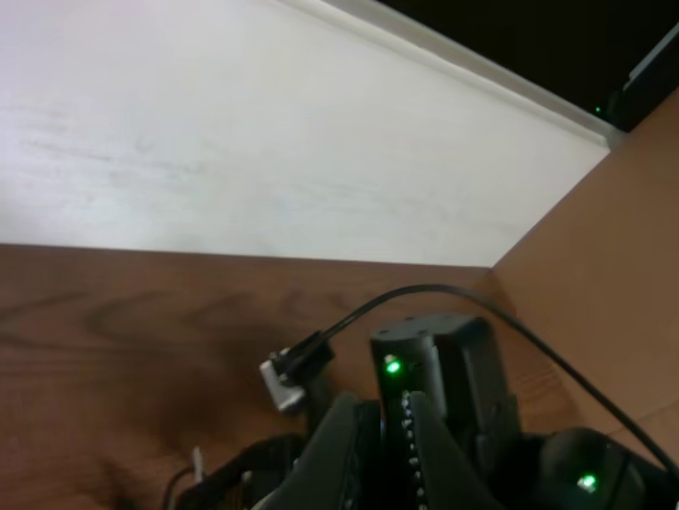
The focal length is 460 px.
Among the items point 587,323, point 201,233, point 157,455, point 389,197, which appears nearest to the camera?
point 157,455

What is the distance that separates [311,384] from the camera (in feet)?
1.04

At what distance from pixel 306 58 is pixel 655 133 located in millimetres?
656

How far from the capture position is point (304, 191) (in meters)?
0.63

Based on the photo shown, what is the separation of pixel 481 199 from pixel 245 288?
43.4cm

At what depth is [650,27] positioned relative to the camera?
2.273 feet

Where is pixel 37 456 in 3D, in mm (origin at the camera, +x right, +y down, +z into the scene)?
(-259, 174, 419)

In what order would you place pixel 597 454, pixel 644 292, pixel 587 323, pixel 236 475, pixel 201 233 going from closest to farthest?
pixel 597 454 → pixel 236 475 → pixel 201 233 → pixel 644 292 → pixel 587 323

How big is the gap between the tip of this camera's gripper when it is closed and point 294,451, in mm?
191

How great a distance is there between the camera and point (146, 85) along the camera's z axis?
0.44m

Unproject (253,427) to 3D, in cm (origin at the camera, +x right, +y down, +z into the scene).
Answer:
(-9.5, 19.4, 52.8)

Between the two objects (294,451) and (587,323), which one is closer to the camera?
(294,451)

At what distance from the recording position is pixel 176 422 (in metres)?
0.49

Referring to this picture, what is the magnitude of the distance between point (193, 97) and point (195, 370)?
0.30m

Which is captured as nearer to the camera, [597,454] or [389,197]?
[597,454]

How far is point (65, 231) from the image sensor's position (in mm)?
546

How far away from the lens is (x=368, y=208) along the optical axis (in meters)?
0.71

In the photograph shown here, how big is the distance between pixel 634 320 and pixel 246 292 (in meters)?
0.66

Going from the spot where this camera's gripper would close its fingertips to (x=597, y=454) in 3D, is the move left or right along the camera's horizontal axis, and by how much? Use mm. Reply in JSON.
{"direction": "right", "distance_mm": 121}

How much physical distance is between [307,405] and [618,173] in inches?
30.46

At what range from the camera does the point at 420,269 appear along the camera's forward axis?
0.90 m

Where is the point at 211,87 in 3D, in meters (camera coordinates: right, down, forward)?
(-0.125, -0.166, 0.466)

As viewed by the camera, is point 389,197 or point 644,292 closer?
point 389,197

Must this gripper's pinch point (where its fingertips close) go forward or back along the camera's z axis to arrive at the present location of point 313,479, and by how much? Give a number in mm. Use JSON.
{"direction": "back", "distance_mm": 33}

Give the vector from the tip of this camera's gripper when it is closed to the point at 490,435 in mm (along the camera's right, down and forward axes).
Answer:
(66, 56, 126)

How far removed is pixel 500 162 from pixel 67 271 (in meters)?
0.62

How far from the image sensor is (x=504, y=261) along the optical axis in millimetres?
1011
